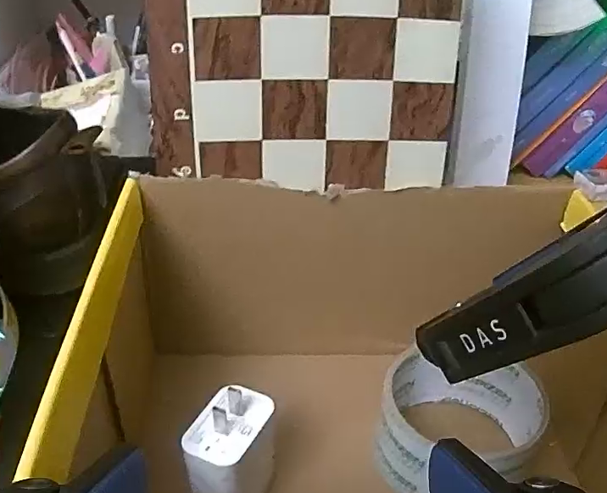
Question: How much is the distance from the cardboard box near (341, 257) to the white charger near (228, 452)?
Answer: 12.9cm

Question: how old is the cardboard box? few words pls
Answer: can't tell from a photo

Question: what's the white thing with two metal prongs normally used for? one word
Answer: charging

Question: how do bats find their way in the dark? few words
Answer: mostly by echolocation

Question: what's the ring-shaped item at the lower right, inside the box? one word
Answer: tape

